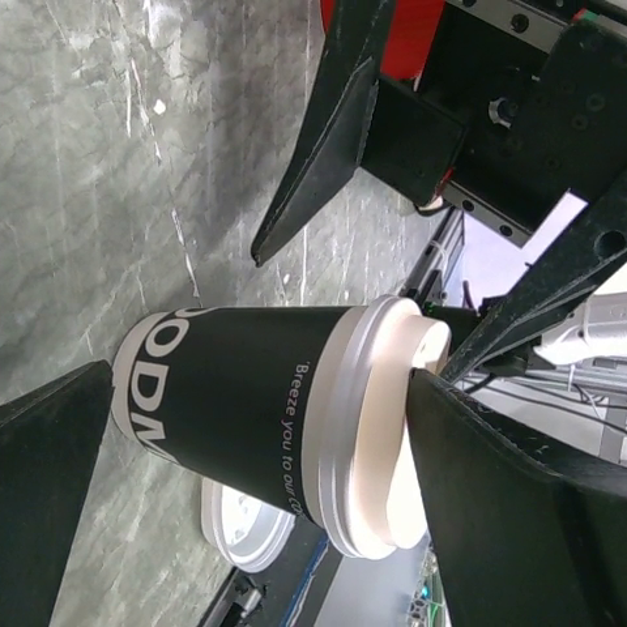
> My fingers vs the lid at (244, 528): how far apart, left to right?
left 1.1 cm
> fingertips to the lid at (244, 528), forward component along the tool axis only?
1.3 cm
